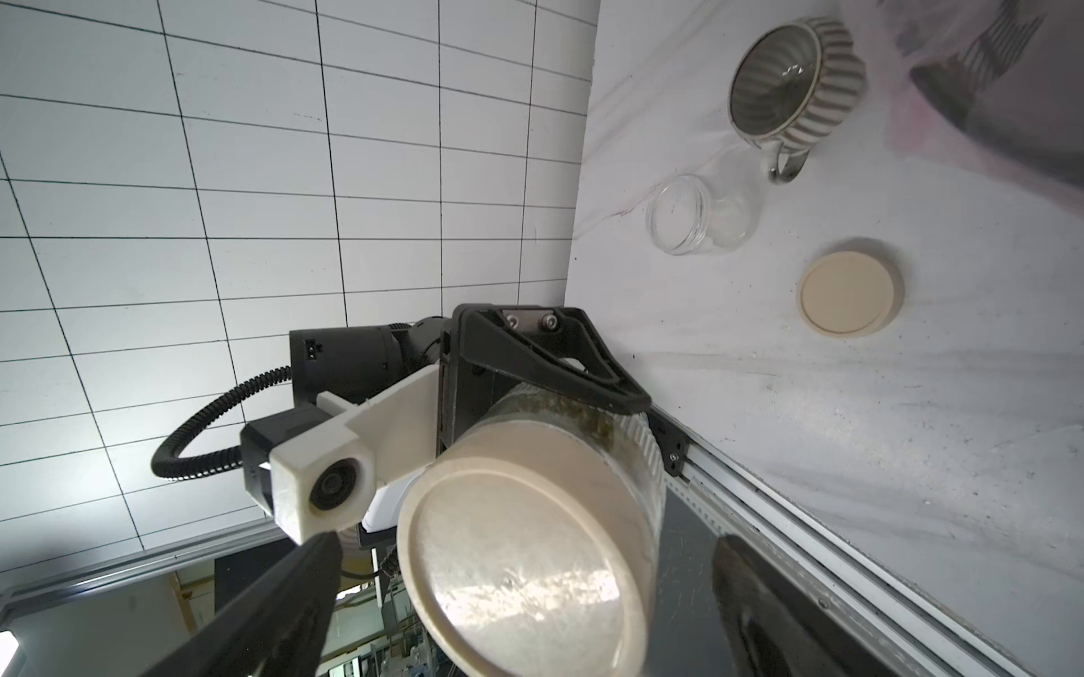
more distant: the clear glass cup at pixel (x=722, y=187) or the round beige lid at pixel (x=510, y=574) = clear glass cup
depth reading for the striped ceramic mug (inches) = 15
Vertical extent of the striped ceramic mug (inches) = 3
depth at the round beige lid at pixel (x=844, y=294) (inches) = 14
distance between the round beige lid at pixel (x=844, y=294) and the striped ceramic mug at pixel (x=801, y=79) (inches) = 8
